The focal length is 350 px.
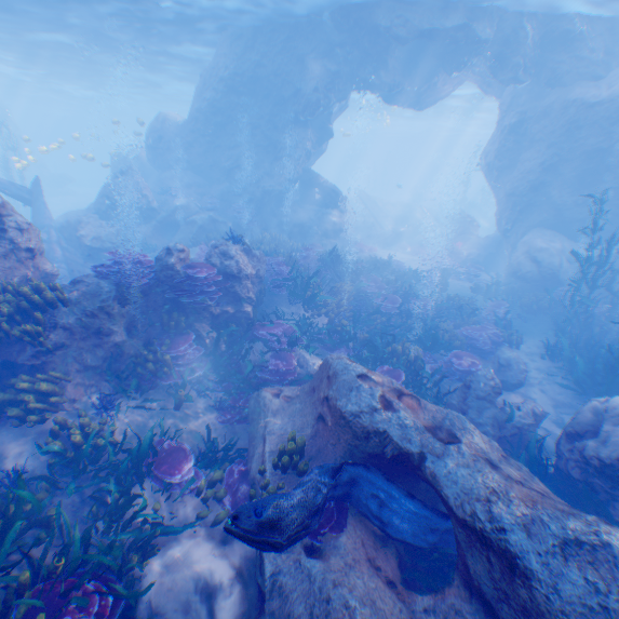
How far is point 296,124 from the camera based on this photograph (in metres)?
20.2

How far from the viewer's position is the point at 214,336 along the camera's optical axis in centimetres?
955

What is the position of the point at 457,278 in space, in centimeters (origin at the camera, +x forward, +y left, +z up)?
(2043, -855, 186)

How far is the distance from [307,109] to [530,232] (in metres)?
13.6

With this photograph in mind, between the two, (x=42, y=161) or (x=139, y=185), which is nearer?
(x=139, y=185)

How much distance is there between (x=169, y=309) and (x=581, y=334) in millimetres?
13796

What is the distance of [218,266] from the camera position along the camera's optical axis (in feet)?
32.4

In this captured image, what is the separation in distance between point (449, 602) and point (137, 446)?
544 centimetres

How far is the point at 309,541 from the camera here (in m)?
5.48

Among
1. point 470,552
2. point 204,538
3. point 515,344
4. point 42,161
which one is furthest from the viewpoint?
point 42,161

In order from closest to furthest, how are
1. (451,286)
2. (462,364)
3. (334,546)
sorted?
(334,546) → (462,364) → (451,286)

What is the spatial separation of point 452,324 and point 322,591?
11523mm

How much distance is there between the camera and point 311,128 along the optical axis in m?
21.2

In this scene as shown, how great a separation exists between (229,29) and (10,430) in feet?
73.6

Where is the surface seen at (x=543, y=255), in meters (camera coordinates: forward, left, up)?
(16.33, -10.77, 2.53)

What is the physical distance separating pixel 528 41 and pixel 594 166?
6.53 meters

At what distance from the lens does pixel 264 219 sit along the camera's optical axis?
22.1 meters

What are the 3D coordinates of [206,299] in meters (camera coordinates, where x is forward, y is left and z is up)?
(9.44, 2.86, 0.28)

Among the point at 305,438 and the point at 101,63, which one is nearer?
the point at 305,438

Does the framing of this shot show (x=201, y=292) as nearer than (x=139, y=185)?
Yes

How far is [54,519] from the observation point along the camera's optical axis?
17.9 feet

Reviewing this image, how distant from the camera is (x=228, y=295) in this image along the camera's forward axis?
33.8 ft

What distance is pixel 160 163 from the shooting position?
23.9 meters
